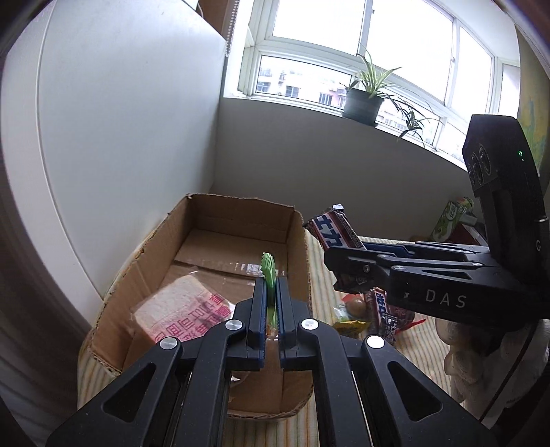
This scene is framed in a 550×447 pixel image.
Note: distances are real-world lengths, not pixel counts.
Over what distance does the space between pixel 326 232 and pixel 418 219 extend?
3.152ft

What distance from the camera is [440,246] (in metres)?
0.13

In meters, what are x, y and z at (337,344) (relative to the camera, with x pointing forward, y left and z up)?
(0.066, -0.024, -0.042)

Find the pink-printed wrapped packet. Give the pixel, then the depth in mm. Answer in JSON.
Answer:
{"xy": [179, 309], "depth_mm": 164}

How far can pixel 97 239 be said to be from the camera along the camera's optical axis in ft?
0.55

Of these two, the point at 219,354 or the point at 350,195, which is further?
the point at 350,195

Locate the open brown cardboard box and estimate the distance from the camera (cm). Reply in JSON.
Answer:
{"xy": [213, 240], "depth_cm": 30.3}

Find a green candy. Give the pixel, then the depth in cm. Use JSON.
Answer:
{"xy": [269, 271], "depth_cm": 11.9}

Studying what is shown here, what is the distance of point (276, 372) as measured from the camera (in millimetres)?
165

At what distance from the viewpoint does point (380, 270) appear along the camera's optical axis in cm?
9.9

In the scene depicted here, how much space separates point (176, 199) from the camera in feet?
1.35

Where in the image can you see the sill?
(318, 108)

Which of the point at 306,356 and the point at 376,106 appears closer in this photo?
the point at 306,356

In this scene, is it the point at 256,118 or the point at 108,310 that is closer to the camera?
the point at 108,310

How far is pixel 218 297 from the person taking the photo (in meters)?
0.18

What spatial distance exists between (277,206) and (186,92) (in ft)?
0.96

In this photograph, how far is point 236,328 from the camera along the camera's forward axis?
75 mm

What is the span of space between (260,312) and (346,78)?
157.7 cm

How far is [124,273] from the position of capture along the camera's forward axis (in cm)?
15.8

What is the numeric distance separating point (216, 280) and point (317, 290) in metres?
0.13

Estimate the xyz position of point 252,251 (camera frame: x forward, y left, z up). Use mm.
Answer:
(299, 27, -33)

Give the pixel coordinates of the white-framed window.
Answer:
[361, 51]
